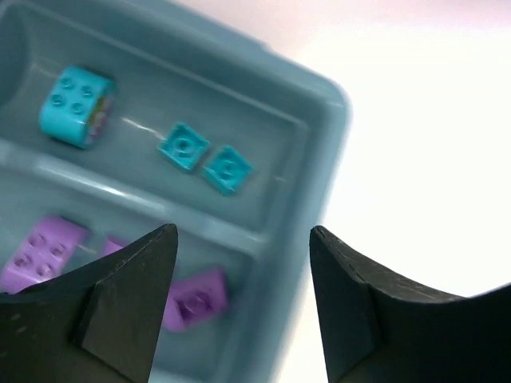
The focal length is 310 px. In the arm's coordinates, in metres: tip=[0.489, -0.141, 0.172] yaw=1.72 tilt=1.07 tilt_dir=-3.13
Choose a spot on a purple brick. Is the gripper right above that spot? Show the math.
Purple brick: pixel (197, 298)
Spot straight below the gripper: (216, 238)
Error right in the picture ~ -0.012 m
Error up in the picture ~ -0.048 m
Picture right, in the arm's axes = (cos(yaw), sin(yaw)) = (cos(1.72), sin(1.72)) = (-0.149, 0.989)
Picture up, in the arm's axes = (-sin(yaw), cos(yaw)) = (-0.989, -0.149)
Move = error right * picture right + error up * picture up = -0.012 * (-0.149, 0.989) + (-0.048) * (-0.989, -0.149) = (0.049, -0.005) m
Goal = tip + move = (0.489, -0.141) + (0.049, -0.005) = (0.538, -0.146) m
Distance to move = sqrt(0.049**2 + (-0.005)**2) = 0.049 m
Lined up (within 0.02 m)? 0.049 >= 0.02, so no
